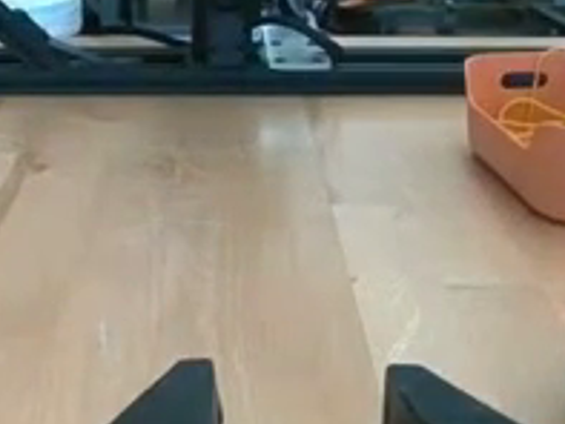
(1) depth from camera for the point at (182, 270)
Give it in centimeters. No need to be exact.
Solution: The depth is 47 centimeters.
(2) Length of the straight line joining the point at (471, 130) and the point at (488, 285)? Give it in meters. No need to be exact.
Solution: Straight line: 0.17 meters.
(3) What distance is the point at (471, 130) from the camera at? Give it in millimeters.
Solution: I'd estimate 611 millimeters.
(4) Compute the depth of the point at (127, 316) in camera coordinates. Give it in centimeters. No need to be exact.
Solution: Maybe 43 centimeters.
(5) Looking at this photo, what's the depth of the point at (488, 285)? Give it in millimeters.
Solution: The camera is 468 millimeters from the point at (488, 285).
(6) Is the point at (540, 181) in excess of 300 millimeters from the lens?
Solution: Yes
